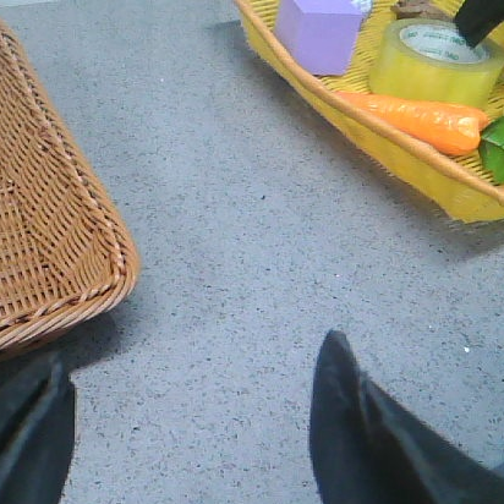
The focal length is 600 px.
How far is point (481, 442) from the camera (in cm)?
33.5
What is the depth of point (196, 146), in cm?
50.8
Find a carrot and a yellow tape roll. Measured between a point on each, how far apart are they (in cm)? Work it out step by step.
Carrot: at (444, 125), depth ≈ 47.8 cm
Yellow tape roll: at (426, 61), depth ≈ 51.3 cm
Offset in the image plane ≈ 6.2 cm
Depth offset = 51.3 - 47.8 = 3.5 cm
Straight-line distance = √(offset in the image plane² + depth offset²) = √(6.2² + 3.5²) = 7.1 cm
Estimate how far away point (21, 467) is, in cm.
8.8
